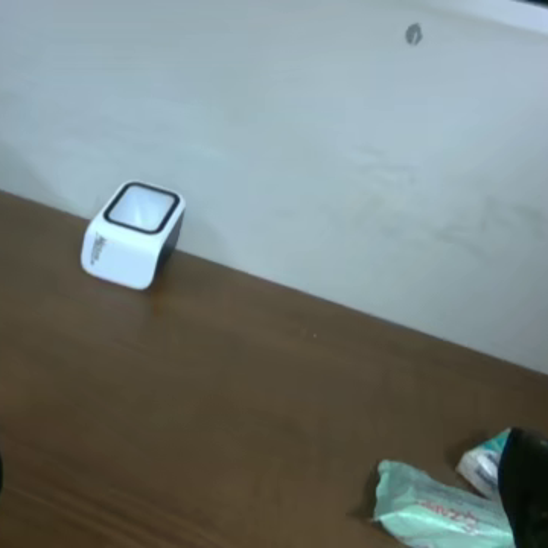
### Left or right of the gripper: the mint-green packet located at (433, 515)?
right

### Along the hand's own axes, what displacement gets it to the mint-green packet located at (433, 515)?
right 13.2cm, then down 22.9cm, then forward 17.3cm

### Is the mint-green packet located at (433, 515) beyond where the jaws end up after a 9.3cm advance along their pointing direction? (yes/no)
yes

